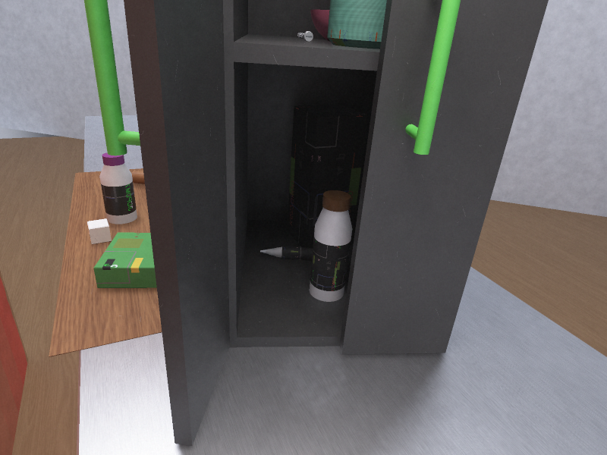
> Nearer to camera: the box at (127, 262), or the block at (99, 231)?
A) the block
B) the box
B) the box
> Now find how far the surface at (104, 264) is from the bottle at (331, 247).
A) 12.7 cm
B) 27.3 cm
B) 27.3 cm
> What's the distance from my viewpoint to the bottle at (331, 247)?
A) 44.4 cm
B) 67.5 cm
A) 44.4 cm
> The surface at (272, 26) and the surface at (316, 235): which of them is farther from the lens?
A) the surface at (272, 26)
B) the surface at (316, 235)
A) the surface at (272, 26)
> the depth at the surface at (16, 278)?
A) 203.8 cm
B) 98.3 cm
C) 875.0 cm
D) 422.3 cm
A) 203.8 cm
> Distance between the block at (99, 231) and the surface at (230, 230) please
A) 31.7 cm
B) 7.8 cm
C) 19.9 cm
D) 12.4 cm
A) 31.7 cm
> The surface at (230, 230) is how far from the camera?
A) 35.7 cm
B) 58.3 cm
A) 35.7 cm
> Give me the range from the camera to the surface at (514, 353).
A) 21.3 cm
B) 14.9 cm
C) 30.5 cm
D) 43.7 cm
D) 43.7 cm
